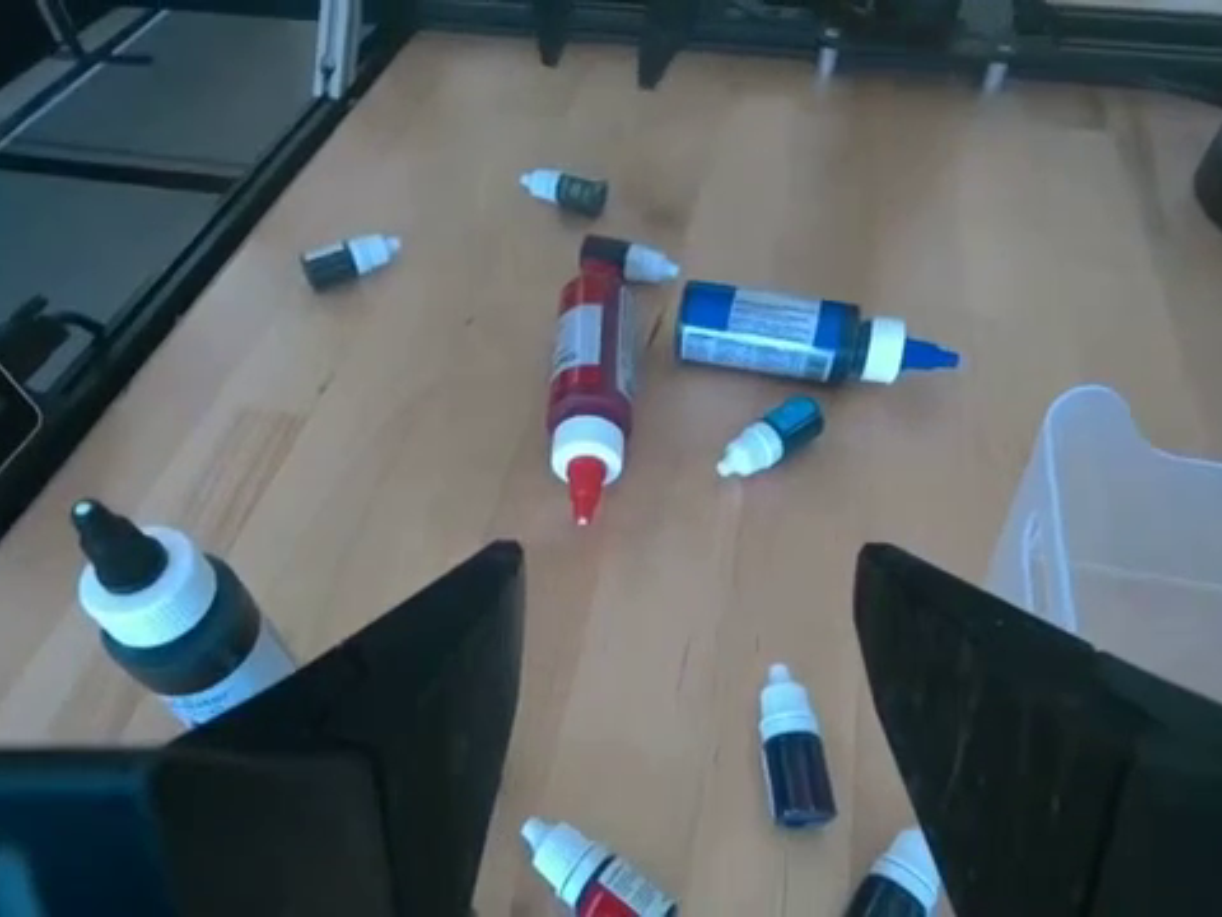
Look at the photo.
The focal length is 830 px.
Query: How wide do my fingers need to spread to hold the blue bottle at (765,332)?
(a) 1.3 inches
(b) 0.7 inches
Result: (a)
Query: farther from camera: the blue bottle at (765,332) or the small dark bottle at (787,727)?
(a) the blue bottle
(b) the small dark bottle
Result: (a)
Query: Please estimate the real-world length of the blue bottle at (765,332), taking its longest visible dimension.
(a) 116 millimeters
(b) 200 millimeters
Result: (a)
